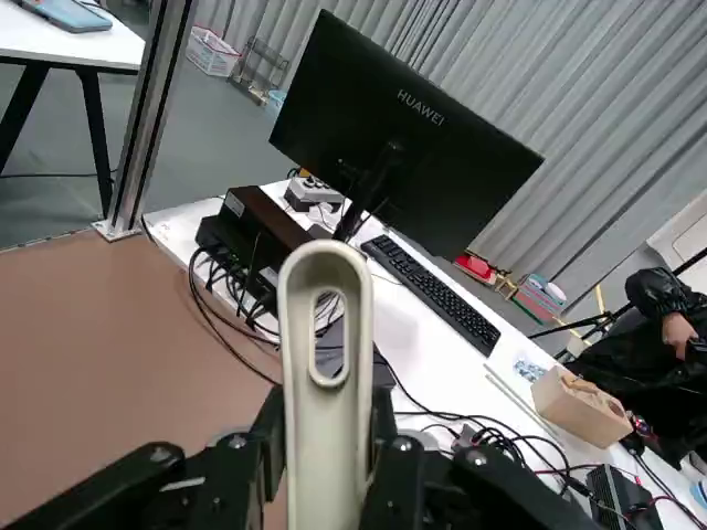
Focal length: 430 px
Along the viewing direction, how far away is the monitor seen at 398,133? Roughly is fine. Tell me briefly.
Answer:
Estimated at 89 centimetres.
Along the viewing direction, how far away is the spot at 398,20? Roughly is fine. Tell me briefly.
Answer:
Estimated at 325 centimetres.
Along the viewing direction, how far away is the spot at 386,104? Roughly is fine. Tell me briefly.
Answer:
Estimated at 87 centimetres.
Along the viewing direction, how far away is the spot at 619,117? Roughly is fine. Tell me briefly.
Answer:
Estimated at 302 centimetres.
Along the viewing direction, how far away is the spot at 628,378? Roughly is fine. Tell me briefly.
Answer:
Estimated at 138 centimetres.
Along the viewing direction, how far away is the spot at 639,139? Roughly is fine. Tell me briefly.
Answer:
Estimated at 304 centimetres.
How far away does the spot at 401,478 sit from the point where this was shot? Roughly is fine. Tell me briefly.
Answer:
9 centimetres, roughly.
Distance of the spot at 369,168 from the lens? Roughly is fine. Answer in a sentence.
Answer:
It's 95 centimetres away.
